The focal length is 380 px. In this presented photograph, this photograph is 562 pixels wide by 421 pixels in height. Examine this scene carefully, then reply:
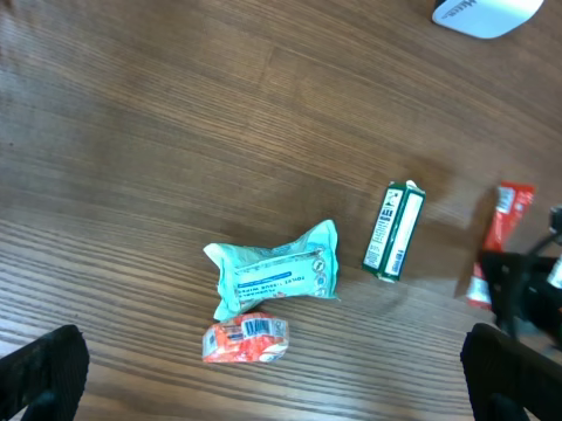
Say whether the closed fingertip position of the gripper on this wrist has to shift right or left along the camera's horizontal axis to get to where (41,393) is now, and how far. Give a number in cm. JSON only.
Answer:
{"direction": "left", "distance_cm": 4.8}

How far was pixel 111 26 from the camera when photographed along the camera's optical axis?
31.4 cm

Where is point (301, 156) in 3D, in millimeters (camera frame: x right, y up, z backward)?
(20, 53, -374)

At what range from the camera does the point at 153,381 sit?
356 mm

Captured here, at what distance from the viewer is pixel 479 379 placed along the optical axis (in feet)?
0.291

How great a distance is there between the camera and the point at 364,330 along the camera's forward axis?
0.415 meters

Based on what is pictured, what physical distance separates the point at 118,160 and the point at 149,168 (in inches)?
1.02

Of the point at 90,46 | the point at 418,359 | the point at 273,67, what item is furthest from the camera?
the point at 418,359

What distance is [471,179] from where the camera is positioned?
1.426ft

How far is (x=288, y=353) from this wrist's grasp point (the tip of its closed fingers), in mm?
319

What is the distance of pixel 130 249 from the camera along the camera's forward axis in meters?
0.338

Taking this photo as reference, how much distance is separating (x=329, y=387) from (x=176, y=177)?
10.84 inches

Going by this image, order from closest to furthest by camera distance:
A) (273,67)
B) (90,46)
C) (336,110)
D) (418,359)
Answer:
(90,46), (273,67), (336,110), (418,359)

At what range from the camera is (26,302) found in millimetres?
318

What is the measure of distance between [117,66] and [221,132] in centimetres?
10.3

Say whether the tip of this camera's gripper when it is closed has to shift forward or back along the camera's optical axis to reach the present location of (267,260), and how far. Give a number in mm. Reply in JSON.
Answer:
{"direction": "forward", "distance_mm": 237}

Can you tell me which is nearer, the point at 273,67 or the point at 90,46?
the point at 90,46

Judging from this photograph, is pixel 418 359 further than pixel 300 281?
Yes

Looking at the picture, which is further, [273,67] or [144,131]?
[273,67]

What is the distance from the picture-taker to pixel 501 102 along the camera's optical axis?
0.436 metres

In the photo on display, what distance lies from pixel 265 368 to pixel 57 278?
0.213m

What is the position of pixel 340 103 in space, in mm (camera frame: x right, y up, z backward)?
(59, 107, -379)

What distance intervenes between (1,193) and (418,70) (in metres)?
0.407

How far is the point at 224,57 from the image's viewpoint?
0.343 meters

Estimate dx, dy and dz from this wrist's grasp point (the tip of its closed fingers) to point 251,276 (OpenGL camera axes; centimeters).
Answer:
(-2.4, -2.3, -23.2)

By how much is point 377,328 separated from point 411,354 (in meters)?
0.059

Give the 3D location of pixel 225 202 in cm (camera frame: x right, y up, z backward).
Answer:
(-5.2, 0.7, -35.7)
